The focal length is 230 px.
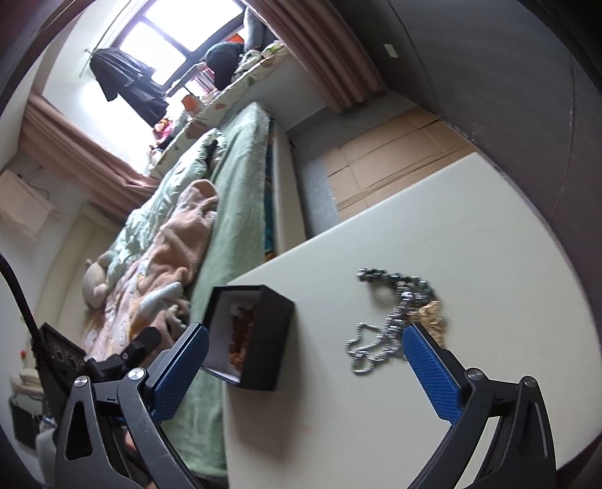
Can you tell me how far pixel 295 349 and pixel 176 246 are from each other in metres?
0.403

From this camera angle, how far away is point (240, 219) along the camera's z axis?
533 mm

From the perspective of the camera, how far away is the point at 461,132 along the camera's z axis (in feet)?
2.397

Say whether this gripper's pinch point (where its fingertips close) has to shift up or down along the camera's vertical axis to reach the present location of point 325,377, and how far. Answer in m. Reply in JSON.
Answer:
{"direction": "down", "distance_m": 0.086}

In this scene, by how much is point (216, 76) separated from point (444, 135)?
1.623 metres

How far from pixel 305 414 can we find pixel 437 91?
1.167 metres

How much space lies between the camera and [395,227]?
25.1cm

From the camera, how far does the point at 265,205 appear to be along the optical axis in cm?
73.2

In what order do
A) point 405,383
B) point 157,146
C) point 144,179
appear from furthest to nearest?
1. point 157,146
2. point 144,179
3. point 405,383

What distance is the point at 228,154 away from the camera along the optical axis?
84.9 cm

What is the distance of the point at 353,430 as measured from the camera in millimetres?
170

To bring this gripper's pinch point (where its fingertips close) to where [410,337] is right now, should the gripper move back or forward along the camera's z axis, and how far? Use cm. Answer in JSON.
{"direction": "back", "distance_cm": 3.1}

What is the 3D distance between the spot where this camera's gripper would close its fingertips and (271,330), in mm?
130

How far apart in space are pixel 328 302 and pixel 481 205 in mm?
207

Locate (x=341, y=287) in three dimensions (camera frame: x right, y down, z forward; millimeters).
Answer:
(42, 32, 258)

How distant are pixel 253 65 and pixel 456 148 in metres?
1.407

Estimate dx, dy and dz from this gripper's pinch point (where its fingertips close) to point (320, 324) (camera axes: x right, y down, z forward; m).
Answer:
(0.017, 0.037, 0.122)

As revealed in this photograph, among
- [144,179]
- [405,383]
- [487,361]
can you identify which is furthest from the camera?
[144,179]

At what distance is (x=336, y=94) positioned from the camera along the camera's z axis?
47.61 inches

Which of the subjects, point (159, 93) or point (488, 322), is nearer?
point (488, 322)

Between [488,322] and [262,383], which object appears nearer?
[488,322]

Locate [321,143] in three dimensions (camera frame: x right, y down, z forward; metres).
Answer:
(0.109, -0.727, 1.333)

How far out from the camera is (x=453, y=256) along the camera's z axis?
7.63 inches

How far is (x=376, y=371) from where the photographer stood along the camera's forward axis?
19.1cm

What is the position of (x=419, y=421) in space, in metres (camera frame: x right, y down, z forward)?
(0.098, 0.138, 0.142)

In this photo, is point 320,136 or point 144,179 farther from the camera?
point 144,179

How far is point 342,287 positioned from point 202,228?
400mm
